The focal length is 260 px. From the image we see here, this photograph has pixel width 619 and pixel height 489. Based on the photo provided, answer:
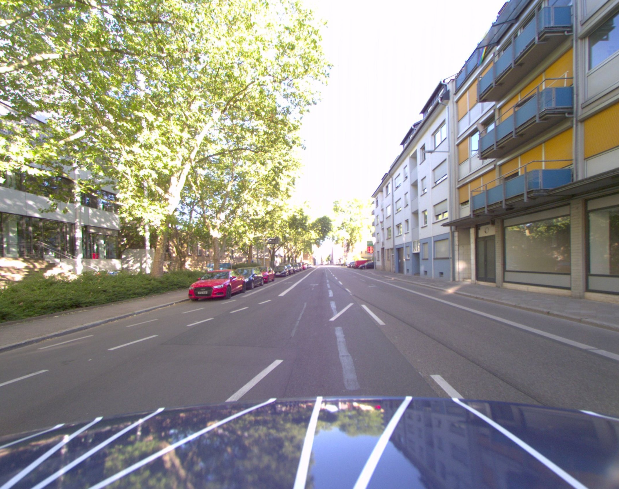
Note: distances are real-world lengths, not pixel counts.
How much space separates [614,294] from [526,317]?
2.86 m

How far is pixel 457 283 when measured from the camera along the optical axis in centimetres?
1641

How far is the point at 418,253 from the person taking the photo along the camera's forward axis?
25.6 meters

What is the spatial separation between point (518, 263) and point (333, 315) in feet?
33.9

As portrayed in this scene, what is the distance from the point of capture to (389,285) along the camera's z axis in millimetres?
18061

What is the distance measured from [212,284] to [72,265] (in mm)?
19156

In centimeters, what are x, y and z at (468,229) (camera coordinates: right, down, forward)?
(1020, -90, 1648)

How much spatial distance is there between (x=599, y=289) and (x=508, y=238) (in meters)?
4.79

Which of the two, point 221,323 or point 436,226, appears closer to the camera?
point 221,323

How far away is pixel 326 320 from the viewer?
753 cm

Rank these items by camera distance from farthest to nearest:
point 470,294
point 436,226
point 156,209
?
point 436,226, point 156,209, point 470,294

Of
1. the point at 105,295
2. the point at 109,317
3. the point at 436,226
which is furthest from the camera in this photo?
the point at 436,226

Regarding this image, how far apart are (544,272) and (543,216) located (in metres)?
3.85

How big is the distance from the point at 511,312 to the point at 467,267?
8847mm

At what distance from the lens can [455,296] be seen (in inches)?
477

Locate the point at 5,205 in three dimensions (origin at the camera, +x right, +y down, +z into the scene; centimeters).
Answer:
(-2050, -251, 1907)

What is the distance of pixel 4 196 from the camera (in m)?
19.1

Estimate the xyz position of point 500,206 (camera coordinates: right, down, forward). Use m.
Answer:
(7.93, -1.54, 10.71)

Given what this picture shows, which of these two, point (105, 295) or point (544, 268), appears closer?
point (105, 295)

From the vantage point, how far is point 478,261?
1447cm

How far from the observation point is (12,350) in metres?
5.88

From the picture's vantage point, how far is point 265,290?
17.2 meters
